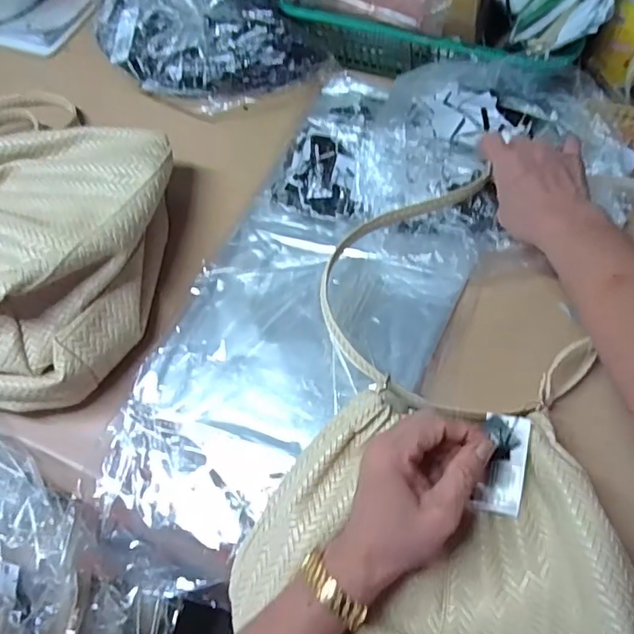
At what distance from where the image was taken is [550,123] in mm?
571

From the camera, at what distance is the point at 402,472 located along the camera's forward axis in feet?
1.070

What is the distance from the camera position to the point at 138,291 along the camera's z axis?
19.83 inches

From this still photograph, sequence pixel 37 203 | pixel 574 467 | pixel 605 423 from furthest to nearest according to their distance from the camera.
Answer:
pixel 37 203, pixel 605 423, pixel 574 467

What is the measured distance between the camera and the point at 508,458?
1.238ft

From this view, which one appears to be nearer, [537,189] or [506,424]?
[506,424]

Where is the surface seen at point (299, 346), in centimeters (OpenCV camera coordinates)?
(-1.5, 3.0, 49.8)

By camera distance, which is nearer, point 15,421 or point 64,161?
point 15,421

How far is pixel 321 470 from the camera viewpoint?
0.400 meters

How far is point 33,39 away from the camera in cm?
77.1

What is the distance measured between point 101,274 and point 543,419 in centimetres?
38.5

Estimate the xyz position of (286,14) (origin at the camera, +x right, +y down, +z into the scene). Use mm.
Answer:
(-32, -340, 622)

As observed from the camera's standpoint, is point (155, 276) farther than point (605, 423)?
Yes

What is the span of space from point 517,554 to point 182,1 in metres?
0.674

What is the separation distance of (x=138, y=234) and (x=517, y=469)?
14.89 inches

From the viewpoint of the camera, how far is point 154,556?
1.454ft

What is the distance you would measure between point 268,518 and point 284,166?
36.6 cm

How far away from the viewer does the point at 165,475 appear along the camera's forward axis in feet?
1.475

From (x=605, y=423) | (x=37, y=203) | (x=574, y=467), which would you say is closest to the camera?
(x=574, y=467)

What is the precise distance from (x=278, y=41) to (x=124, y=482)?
1.674ft

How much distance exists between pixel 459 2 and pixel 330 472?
52.4 centimetres

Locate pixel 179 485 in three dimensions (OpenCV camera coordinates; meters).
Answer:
(-0.113, 0.142, 0.439)

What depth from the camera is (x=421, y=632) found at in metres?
0.355
